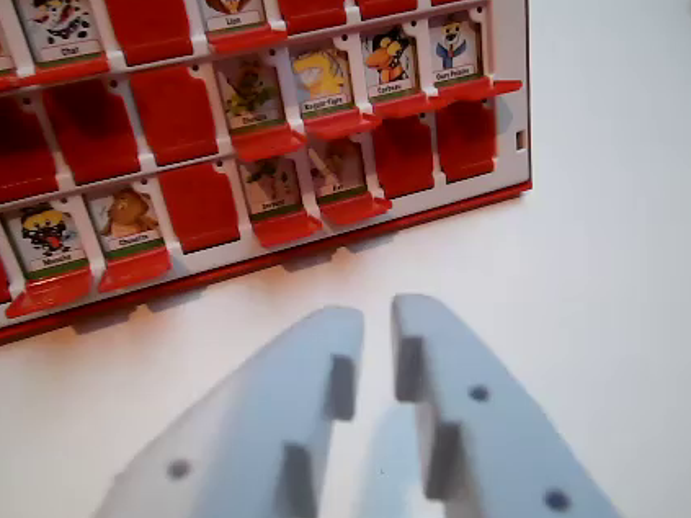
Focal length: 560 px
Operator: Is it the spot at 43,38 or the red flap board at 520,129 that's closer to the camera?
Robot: The spot at 43,38.
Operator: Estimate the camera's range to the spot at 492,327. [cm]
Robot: 26.0 cm.
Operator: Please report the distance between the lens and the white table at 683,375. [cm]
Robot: 25.6 cm.
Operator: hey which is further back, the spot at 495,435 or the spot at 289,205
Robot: The spot at 289,205.
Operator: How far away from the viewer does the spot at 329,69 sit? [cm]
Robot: 24.0 cm.
